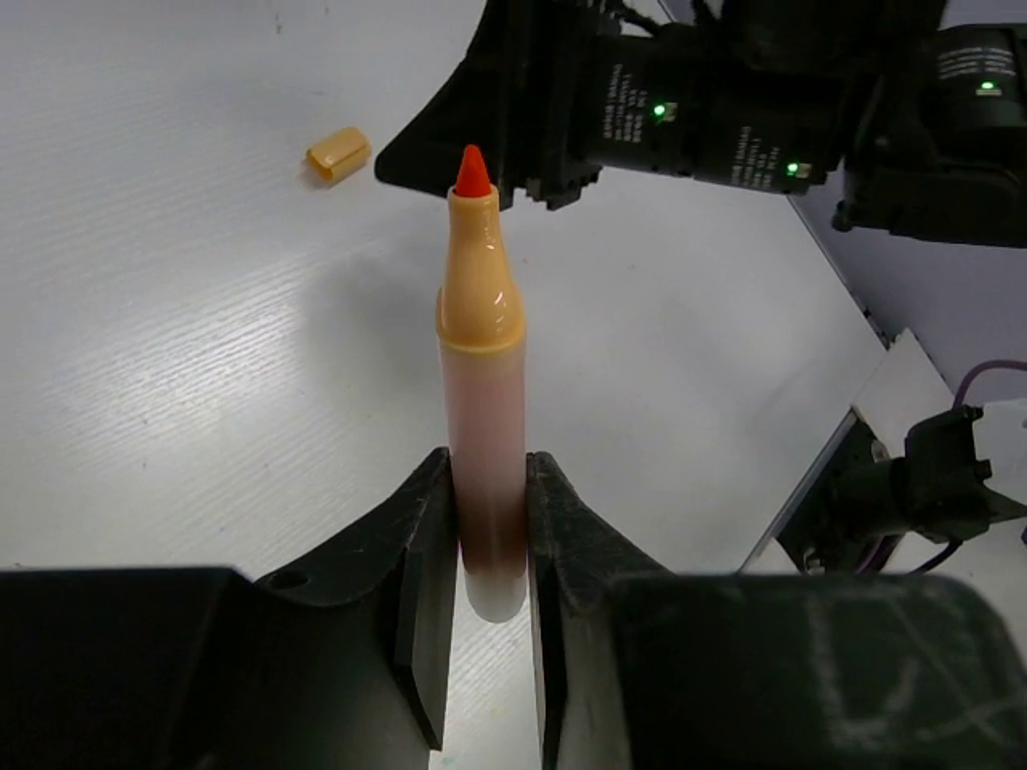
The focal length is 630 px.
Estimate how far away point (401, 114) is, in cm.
45.0
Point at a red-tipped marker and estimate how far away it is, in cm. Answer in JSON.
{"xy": [472, 180], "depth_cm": 8.8}
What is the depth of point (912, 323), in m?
0.741
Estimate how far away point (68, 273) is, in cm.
30.8
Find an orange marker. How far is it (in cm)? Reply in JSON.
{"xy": [478, 313], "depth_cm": 9.4}
